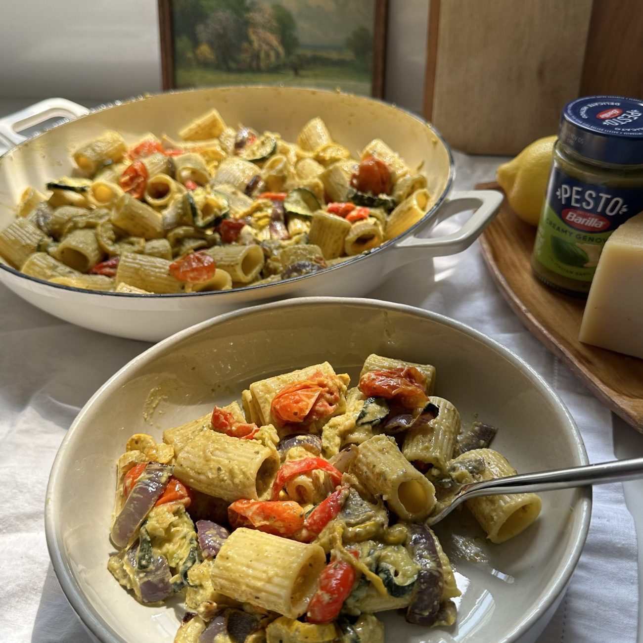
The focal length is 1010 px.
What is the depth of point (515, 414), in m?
0.477
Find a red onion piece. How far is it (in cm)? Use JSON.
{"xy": [426, 576], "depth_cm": 40.7}
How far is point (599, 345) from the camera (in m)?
0.551
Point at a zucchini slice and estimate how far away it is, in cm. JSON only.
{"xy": [396, 570], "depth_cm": 41.0}
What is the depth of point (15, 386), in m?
0.562
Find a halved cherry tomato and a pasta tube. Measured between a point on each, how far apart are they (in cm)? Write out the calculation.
Halved cherry tomato: pixel (267, 516), depth: about 43.0 cm
Pasta tube: pixel (267, 571), depth: about 39.7 cm
Difference in the image plane: about 1.5 cm
Depth difference = 43.0 - 39.7 = 3.3 cm
Distance = sqrt(difference in the image plane^2 + depth difference^2) = sqrt(1.5^2 + 3.3^2) = 3.6 cm
